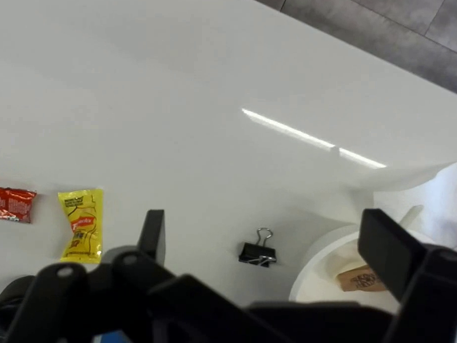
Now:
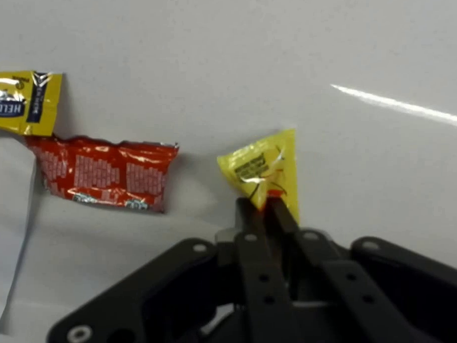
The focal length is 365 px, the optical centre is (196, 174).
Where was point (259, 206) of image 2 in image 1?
[73, 219]
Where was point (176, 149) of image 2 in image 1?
[35, 193]
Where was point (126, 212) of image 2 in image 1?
[7, 221]
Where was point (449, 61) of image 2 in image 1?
[163, 166]
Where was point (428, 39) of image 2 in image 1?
[153, 156]
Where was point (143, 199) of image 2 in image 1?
[16, 216]
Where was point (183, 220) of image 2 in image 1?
[40, 227]
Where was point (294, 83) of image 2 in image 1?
[95, 168]
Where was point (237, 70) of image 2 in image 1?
[68, 159]
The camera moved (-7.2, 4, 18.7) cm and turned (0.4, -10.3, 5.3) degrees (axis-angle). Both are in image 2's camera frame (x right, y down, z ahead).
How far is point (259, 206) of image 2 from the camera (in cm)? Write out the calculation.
Same point in image 1: (73, 219)
Lens distortion: small
With the camera's turn undone = (73, 219) rotated by (-0.4, 10.3, -5.3) degrees = (147, 227)
Parallax in x = 147 - 259 = -112 px
Pixels from centre = 147 - 196 = -49 px
Depth = (focal length × move right - pixels from centre × move ahead) / parallax = (365 × (-7.2) - (-49) × 18.7) / (-112) = (-2628 - (-916.3)) / (-112) = -1711.7 / (-112) = 15.3 cm
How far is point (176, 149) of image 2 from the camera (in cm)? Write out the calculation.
Same point in image 1: (35, 193)
Lens distortion: small
With the camera's turn undone = (35, 193) rotated by (-0.4, 10.3, -5.3) degrees = (111, 205)
Parallax in x = 111 - 176 = -65 px
Pixels from centre = 111 - 196 = -85 px
Depth = (focal length × move right - pixels from centre × move ahead) / parallax = (365 × (-7.2) - (-85) × 18.7) / (-65) = (-2628 - (-1589.5)) / (-65) = -1038.5 / (-65) = 16.0 cm
